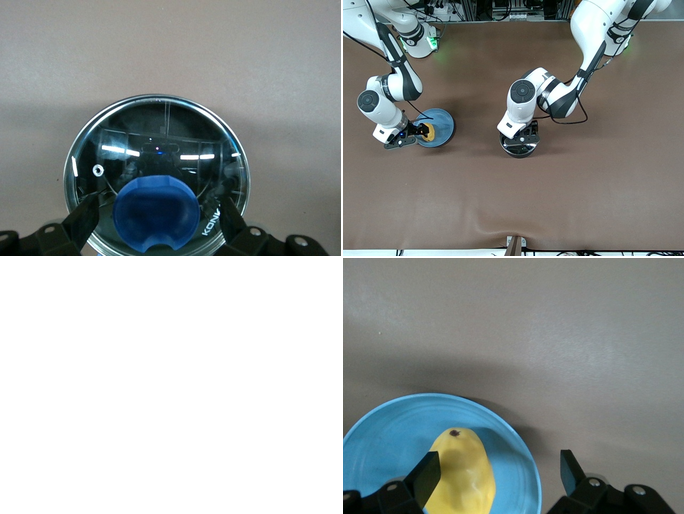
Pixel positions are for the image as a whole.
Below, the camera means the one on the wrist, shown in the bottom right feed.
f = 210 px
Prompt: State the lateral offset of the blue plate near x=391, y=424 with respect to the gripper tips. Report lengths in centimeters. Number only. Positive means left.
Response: +10.7

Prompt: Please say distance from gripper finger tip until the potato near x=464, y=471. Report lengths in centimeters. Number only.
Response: 3.0

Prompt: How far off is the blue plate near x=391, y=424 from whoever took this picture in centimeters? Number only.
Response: 19.5

